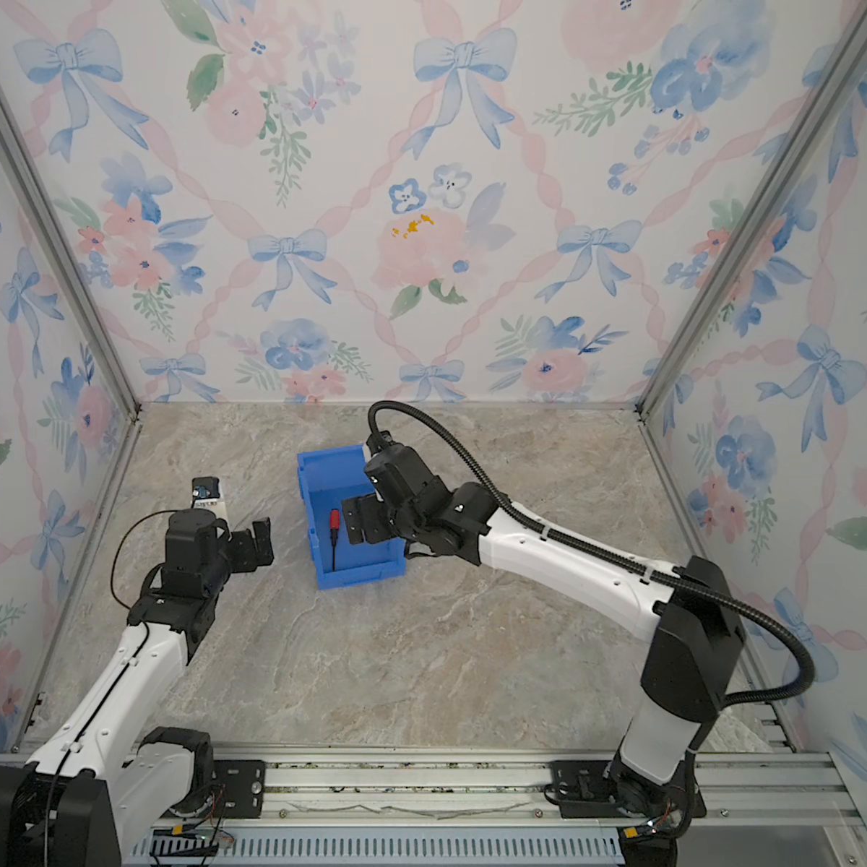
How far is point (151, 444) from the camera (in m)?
1.16
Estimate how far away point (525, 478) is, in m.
1.11
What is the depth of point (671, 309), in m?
1.06
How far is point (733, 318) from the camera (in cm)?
98.9
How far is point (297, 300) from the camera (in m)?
1.05
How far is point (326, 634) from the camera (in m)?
0.90
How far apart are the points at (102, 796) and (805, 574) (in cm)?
96.8
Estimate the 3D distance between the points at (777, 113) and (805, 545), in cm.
65.1
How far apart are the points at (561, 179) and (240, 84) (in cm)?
52.1
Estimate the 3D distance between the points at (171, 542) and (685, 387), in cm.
107.0
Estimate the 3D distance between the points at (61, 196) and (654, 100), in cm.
93.7
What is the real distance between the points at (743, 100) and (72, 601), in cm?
135.3
